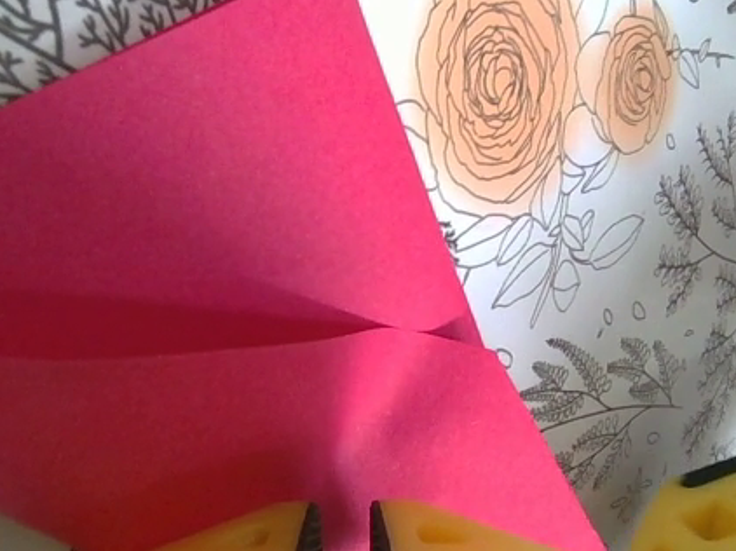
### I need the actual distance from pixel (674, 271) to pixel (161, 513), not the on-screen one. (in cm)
12.9

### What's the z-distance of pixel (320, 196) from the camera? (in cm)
8.3

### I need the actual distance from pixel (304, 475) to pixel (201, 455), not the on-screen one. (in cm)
1.6

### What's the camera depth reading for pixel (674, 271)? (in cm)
16.0

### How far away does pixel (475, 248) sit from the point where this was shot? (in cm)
11.0

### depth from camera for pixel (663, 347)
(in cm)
16.3

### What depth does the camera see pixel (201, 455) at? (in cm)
7.7

